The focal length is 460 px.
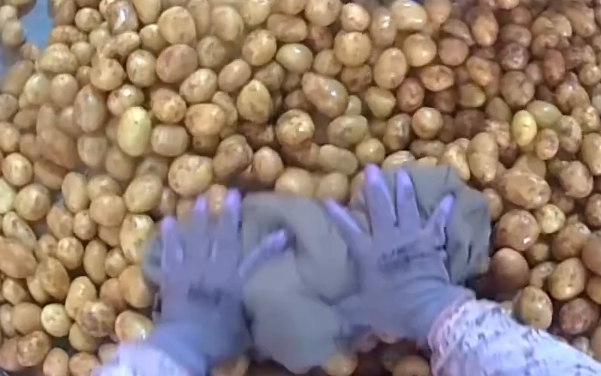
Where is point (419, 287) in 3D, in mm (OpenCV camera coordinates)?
(110, 94, 418)

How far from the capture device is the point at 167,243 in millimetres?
428

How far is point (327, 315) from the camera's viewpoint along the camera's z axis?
420mm

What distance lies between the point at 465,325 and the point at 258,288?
182 millimetres

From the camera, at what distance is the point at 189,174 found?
475 mm

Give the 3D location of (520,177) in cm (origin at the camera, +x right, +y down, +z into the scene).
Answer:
(23.0, -1.0, 44.6)

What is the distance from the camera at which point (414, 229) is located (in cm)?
43.4

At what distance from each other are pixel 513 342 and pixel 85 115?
48.6 cm

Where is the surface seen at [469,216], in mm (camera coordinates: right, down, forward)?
(168, 29, 439)

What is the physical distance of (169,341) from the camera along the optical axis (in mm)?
372

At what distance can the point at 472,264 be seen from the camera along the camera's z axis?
0.44 m

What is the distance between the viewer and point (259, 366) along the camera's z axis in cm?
48.1

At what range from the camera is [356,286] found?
0.43 metres

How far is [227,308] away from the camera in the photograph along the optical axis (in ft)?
1.34
